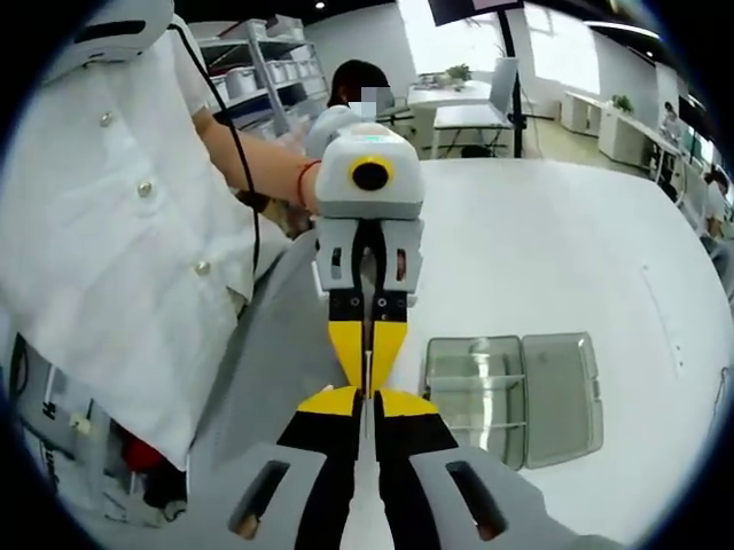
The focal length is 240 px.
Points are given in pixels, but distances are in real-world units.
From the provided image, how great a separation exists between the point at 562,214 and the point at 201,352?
0.670 meters

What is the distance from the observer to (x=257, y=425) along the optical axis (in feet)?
0.678

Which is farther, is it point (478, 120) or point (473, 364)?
point (478, 120)

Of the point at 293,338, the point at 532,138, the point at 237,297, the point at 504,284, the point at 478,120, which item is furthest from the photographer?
the point at 532,138

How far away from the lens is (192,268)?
0.519ft

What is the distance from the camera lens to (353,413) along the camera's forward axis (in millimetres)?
83

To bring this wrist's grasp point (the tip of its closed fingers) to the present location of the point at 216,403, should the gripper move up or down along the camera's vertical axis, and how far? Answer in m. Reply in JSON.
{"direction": "down", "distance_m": 0.063}

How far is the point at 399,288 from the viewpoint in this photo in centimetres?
15.9

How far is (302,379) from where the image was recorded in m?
0.271

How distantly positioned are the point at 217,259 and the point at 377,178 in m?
0.151

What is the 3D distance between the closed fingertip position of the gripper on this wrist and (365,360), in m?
0.021

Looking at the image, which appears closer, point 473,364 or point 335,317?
point 335,317

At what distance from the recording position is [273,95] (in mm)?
1449

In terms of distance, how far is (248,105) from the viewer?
5.343 ft

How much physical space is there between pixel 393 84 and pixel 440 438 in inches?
183.75

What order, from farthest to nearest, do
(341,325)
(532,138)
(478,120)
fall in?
(532,138) > (478,120) > (341,325)

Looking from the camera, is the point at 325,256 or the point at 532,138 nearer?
the point at 325,256

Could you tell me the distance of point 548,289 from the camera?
1.036 ft

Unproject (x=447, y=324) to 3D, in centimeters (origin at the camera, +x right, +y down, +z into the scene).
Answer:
(11.5, 6.4, 33.3)

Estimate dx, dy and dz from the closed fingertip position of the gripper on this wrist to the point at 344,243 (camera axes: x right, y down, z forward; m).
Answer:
(-0.021, -0.088, 0.047)

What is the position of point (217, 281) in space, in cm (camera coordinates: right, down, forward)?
(-13.0, 0.1, 18.2)

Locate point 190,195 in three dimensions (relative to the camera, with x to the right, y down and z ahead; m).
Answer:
(-0.156, -0.075, 0.163)

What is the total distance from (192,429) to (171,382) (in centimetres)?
5.7

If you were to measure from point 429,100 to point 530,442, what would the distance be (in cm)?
222.9

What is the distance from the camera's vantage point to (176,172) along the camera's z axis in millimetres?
149

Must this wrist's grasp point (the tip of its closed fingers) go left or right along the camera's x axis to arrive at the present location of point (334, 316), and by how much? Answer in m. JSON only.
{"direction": "left", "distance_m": 0.025}

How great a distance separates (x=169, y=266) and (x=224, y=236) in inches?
2.60
